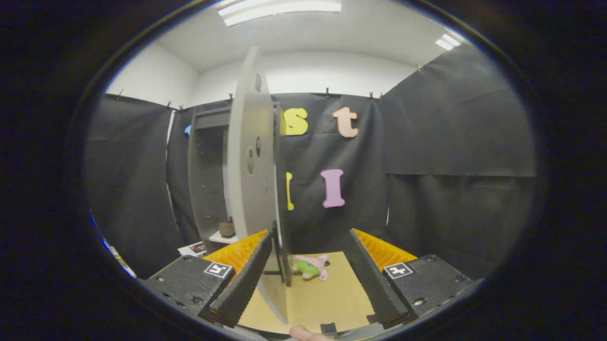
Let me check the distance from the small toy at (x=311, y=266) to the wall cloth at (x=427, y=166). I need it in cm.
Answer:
91.5 cm
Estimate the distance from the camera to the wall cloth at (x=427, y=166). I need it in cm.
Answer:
70.2 cm
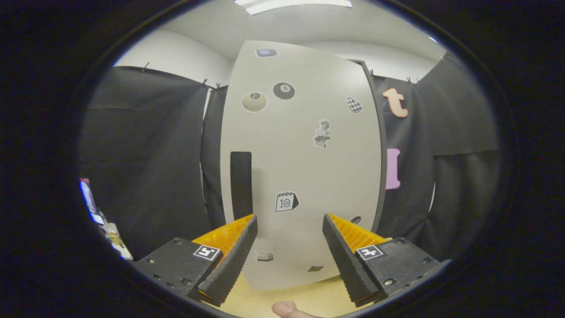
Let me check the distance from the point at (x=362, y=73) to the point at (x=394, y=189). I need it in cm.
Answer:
86.5 cm
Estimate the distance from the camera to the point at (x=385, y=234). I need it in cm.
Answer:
78.1 cm
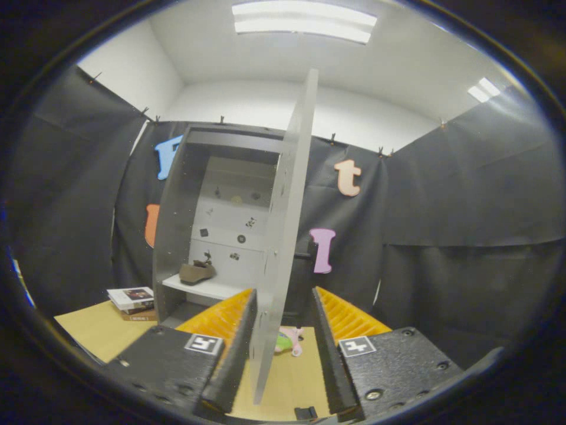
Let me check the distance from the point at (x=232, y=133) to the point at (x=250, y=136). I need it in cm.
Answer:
4.6 cm
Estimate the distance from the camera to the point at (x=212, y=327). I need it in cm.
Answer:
8.4 cm
